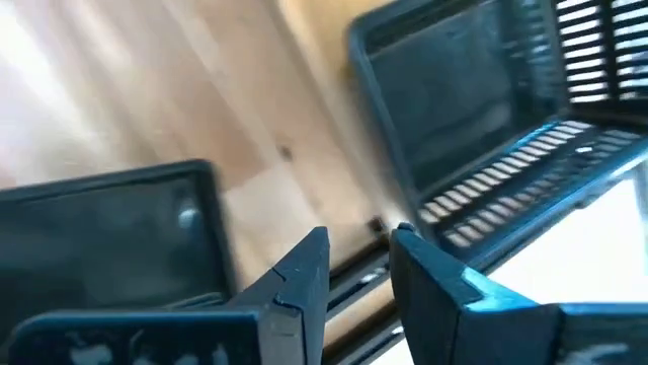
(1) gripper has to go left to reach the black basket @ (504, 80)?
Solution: No
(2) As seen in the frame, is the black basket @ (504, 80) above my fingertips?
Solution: Yes
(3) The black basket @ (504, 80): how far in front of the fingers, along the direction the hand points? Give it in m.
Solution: 0.169 m
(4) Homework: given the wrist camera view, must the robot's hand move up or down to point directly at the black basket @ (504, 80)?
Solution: Up
